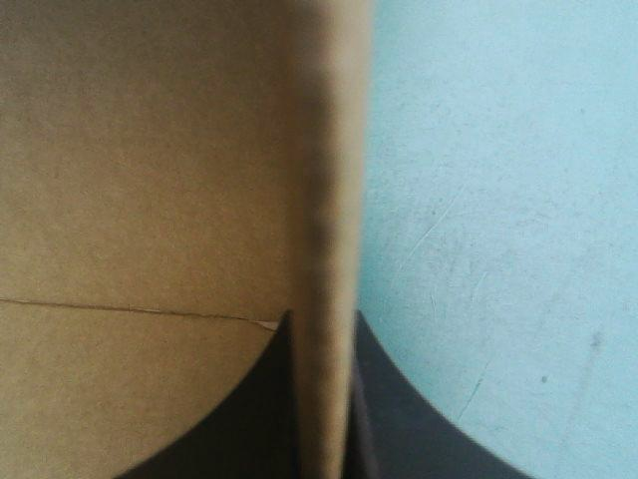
Input: Between the spot at column 505, row 23 and the spot at column 361, row 431, which is nearer the lens?
Output: The spot at column 361, row 431
Input: The spot at column 578, row 300 and the spot at column 426, row 348: distance (centimeters)?
Output: About 9.5 centimeters
Input: the camera and the spot at column 502, row 283 less than 23 centimeters apart? Yes or no?
Output: No
Input: What is the direct line distance between the spot at column 505, row 23 and the spot at column 372, row 359 (centimeters)?
Output: About 32.5 centimeters
